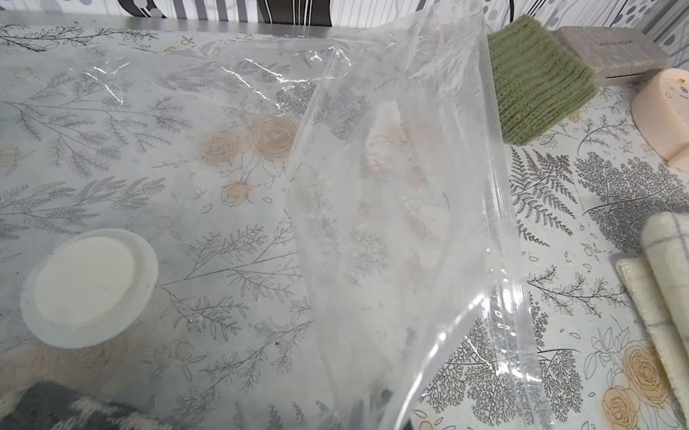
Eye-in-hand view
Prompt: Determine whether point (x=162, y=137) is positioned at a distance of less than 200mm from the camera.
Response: No

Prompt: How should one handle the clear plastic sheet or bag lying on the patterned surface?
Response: It should be grasped gently by a loose edge or fold and lifted slowly, as it is thin and flexible and may snag or tear.

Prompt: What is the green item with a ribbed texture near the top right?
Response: A piece of knitted fabric.

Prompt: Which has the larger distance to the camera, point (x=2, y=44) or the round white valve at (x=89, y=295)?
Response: Point (x=2, y=44) is further away.

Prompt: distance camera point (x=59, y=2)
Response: I'd estimate 318mm.

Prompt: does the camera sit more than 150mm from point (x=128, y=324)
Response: Yes

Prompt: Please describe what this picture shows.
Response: The picture shows a clear plastic sheet or bag and a round white disc on a surface with a floral and leaf pattern, with a green knitted item, a greyish block, a peach-coloured object and a cream cloth with grey lines towards the right, and part of a dark patterned item at the lower left.

